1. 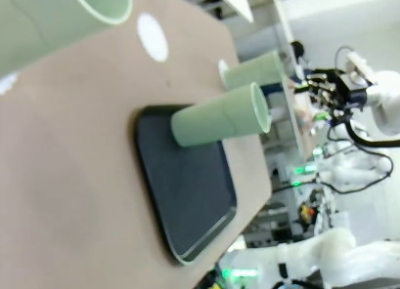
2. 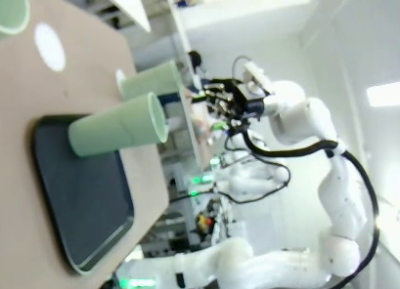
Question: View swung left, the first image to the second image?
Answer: no

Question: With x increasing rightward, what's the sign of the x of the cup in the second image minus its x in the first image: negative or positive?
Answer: negative

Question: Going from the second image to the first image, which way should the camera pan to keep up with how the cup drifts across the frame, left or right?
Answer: right

